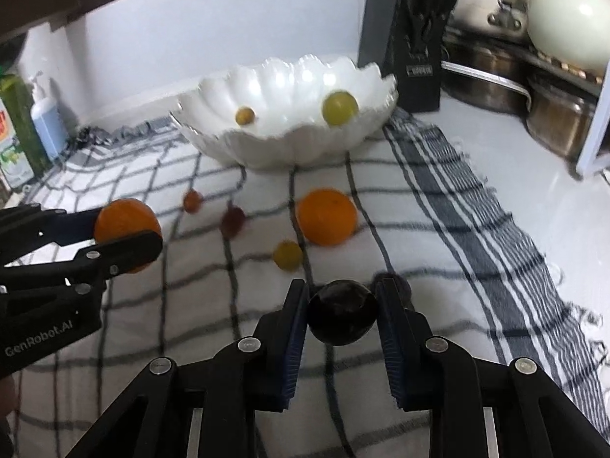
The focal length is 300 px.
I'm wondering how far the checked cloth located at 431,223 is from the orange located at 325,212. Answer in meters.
0.095
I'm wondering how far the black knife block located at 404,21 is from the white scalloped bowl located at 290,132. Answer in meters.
0.238
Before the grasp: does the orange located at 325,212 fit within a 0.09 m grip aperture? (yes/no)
yes
